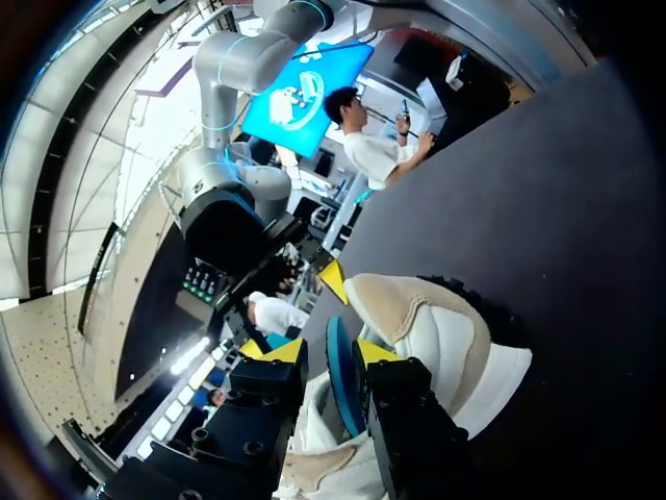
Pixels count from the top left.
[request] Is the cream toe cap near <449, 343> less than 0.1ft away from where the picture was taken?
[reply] no
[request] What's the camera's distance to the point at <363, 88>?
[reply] about 6.8ft
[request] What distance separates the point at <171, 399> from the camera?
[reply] about 12.4ft
